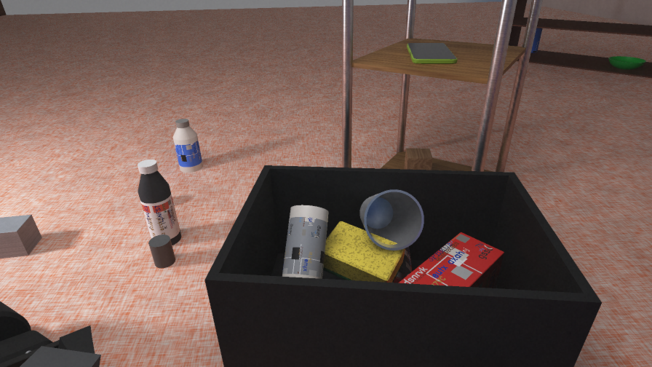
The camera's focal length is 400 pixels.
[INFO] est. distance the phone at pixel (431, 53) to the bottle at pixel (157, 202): 55cm.
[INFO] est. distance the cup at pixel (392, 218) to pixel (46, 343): 45cm.
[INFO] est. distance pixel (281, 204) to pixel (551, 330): 41cm.
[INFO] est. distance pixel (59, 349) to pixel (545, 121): 134cm.
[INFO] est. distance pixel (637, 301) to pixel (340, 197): 47cm.
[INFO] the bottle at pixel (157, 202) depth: 68cm.
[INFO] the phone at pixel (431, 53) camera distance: 72cm.
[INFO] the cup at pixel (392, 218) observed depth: 61cm.
